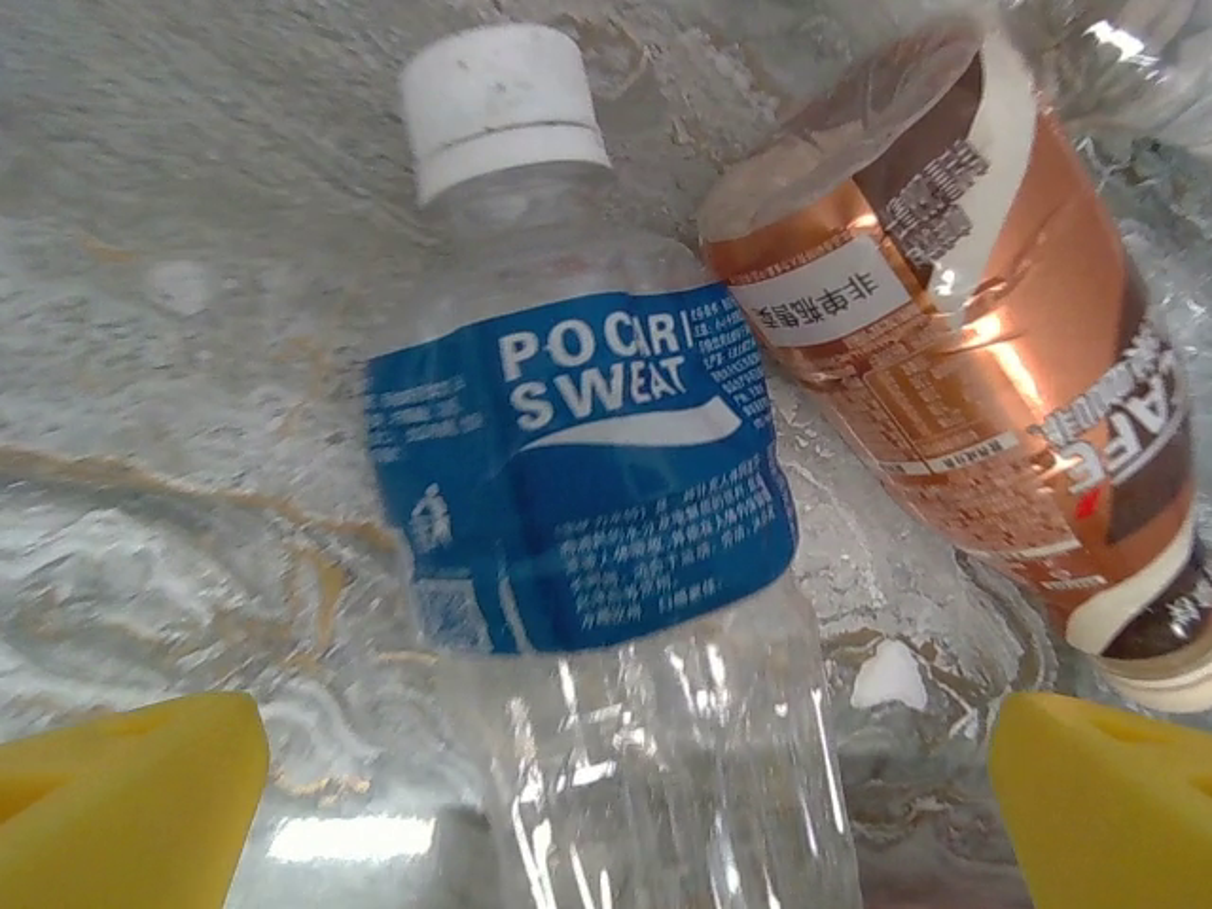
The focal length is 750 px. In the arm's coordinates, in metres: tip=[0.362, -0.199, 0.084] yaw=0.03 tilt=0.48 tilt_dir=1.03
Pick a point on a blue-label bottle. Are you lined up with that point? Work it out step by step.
Blue-label bottle: at (588, 493)
Going straight down, the gripper lands at: (538, 604)
Gap right in the image ≈ -0.003 m
Gap up in the image ≈ 0.030 m
Image right, in the arm's axes = (cos(yaw), sin(yaw)) = (cos(0.03), sin(0.03)) = (1.000, 0.030)
Image up, in the arm's axes = (-sin(yaw), cos(yaw)) = (-0.030, 1.000)
Move = gap right × image right + gap up × image up = -0.003 × (1.000, 0.030) + 0.030 × (-0.030, 1.000) = (-0.004, 0.030) m
Target = tip + move = (0.362, -0.199) + (-0.004, 0.030) = (0.358, -0.169) m
Length of the move = √((-0.004)² + 0.030²) = 0.030 m
Lined up (within 0.02 m)? 0.030 ≥ 0.02, so no
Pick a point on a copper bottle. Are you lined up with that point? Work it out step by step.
Copper bottle: at (985, 360)
Going straight down, the gripper lands at: (538, 604)
Gap right in the image ≈ 0.060 m
Gap up in the image ≈ 0.048 m
Image right, in the arm's axes = (cos(yaw), sin(yaw)) = (cos(0.03), sin(0.03)) = (1.000, 0.030)
Image up, in the arm's axes = (-sin(yaw), cos(yaw)) = (-0.030, 1.000)
Move = gap right × image right + gap up × image up = 0.060 × (1.000, 0.030) + 0.048 × (-0.030, 1.000) = (0.059, 0.050) m
Target = tip + move = (0.362, -0.199) + (0.059, 0.050) = (0.421, -0.149) m
Length of the move = √(0.059² + 0.050²) = 0.077 m
Lined up (within 0.02 m)? 0.077 ≥ 0.02, so no
